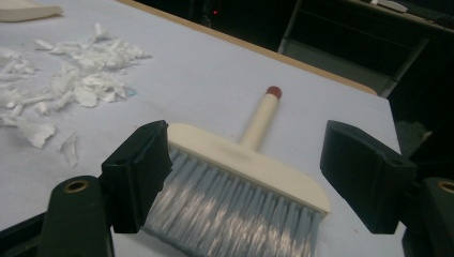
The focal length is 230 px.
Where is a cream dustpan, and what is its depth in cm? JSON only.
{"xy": [13, 13], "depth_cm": 34.7}
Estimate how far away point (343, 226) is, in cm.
20.0
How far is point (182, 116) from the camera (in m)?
0.266
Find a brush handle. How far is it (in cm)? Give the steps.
Position in the image: (260, 120)
Opposite edges: (254, 114), (270, 121)
Size in pixels = √((270 − 254)² + (121 − 114)²) = 17 px
Actual size ≈ 2.0 cm
Depth = focal length × actual size / size in pixels = 230 × 2.0 / 17 = 27.1 cm
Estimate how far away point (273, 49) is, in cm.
171.7
